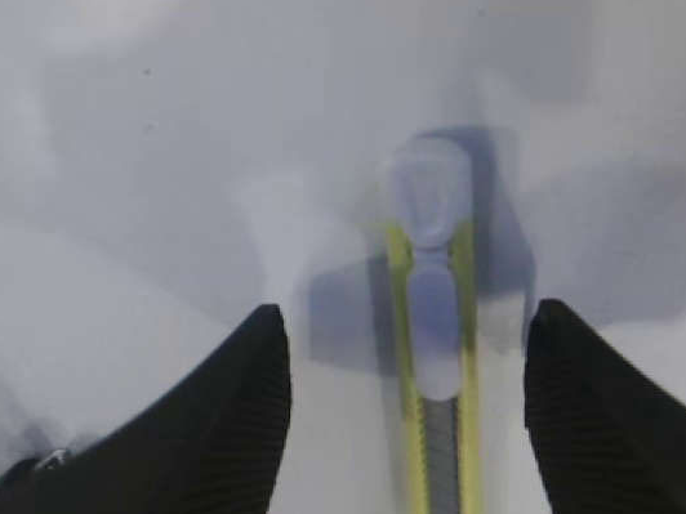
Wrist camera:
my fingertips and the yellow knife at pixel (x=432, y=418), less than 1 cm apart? No.
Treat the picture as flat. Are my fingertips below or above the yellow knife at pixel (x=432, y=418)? Above.
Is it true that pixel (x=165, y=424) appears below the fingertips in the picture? Yes.
